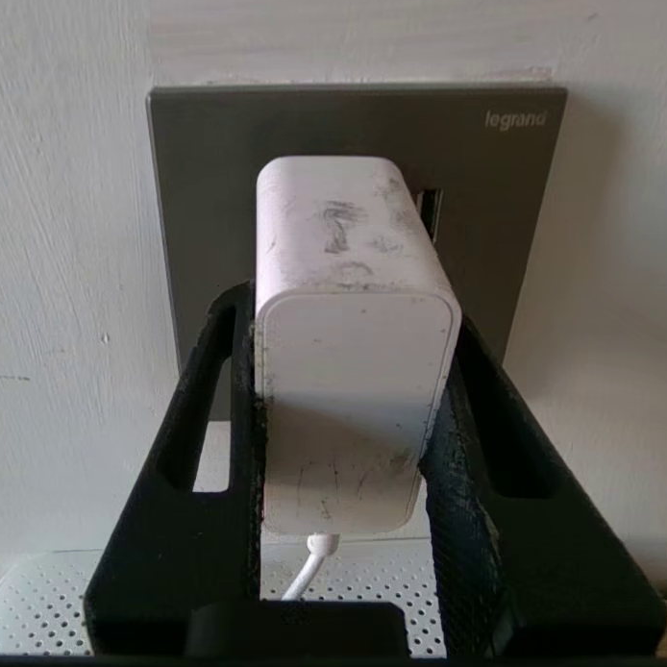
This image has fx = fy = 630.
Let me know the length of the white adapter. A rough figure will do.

roughly 7 cm

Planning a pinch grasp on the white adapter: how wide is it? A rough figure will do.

roughly 3 cm

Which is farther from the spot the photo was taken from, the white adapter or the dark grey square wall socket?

the dark grey square wall socket

